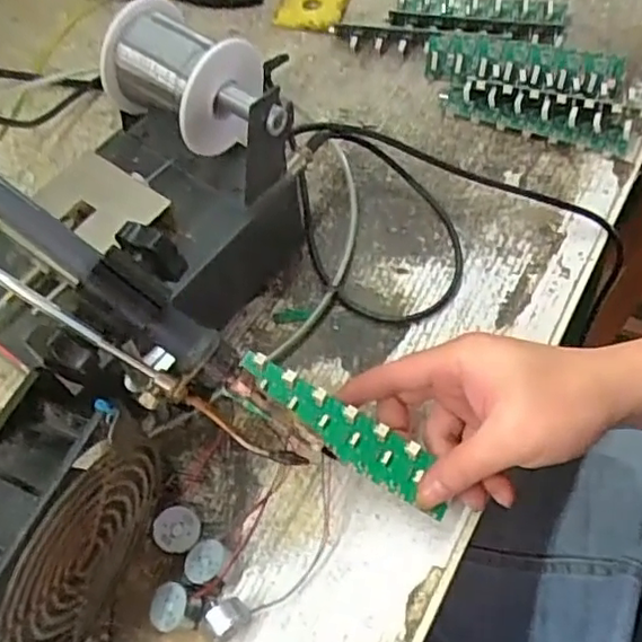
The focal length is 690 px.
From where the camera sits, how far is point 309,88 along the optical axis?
0.538 meters

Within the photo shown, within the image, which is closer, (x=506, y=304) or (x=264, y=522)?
(x=264, y=522)

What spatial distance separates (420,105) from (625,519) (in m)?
0.337

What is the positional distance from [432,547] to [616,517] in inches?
7.15

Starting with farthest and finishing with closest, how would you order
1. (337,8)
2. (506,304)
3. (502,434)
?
(337,8) > (506,304) > (502,434)

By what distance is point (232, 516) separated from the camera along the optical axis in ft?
1.270

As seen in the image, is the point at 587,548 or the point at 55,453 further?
the point at 587,548

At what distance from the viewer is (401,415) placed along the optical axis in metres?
0.385

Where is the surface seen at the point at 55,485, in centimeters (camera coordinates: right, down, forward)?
(-10.6, 6.6, 28.1)

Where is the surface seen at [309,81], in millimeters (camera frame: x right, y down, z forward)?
(-8, -184, 543)

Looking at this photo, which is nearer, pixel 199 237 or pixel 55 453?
pixel 55 453

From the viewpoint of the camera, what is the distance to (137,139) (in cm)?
42.7

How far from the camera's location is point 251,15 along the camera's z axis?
1.900ft

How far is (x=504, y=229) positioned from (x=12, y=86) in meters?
0.386

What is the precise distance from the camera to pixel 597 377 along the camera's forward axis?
0.336 m

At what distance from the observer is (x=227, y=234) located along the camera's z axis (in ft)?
1.302

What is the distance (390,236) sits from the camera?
0.469 meters

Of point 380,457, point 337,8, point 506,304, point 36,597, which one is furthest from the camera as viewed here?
point 337,8

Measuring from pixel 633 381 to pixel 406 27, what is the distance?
334 millimetres

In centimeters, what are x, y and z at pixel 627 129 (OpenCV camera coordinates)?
(21.7, -13.5, 48.6)

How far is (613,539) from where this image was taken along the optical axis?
0.471 m

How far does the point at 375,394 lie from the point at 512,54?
0.292 m
